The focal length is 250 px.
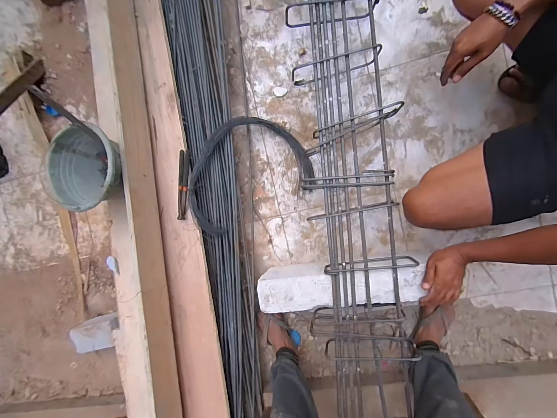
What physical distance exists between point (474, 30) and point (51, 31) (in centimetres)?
147.3

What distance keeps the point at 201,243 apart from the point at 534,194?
0.838m

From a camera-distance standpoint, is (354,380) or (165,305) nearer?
(354,380)

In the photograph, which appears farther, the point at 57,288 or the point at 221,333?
the point at 57,288

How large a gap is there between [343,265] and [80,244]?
1105 mm

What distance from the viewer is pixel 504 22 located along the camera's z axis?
48.7cm

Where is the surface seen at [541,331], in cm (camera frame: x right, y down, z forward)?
(85.0, 39.4, 82.0)

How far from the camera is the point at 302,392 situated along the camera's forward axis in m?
0.735

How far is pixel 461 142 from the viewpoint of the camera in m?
0.822

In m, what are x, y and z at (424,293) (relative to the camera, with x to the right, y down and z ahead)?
(0.381, 0.220, 0.662)

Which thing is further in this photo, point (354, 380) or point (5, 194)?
point (5, 194)

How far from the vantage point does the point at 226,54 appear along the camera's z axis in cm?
93.1

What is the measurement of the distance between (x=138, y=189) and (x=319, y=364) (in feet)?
2.883

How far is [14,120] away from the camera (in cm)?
108.7

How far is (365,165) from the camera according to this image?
0.872m

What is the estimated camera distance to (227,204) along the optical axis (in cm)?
88.4

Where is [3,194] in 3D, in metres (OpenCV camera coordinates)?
(-1.256, -0.067, 1.160)

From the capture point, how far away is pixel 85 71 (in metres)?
1.055

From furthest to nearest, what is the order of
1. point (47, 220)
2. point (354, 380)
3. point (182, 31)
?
point (47, 220)
point (182, 31)
point (354, 380)

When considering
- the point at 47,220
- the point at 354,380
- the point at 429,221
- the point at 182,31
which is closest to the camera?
the point at 429,221

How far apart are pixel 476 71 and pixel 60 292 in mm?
1828

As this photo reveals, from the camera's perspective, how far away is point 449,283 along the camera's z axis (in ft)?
2.066

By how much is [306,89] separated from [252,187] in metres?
0.397
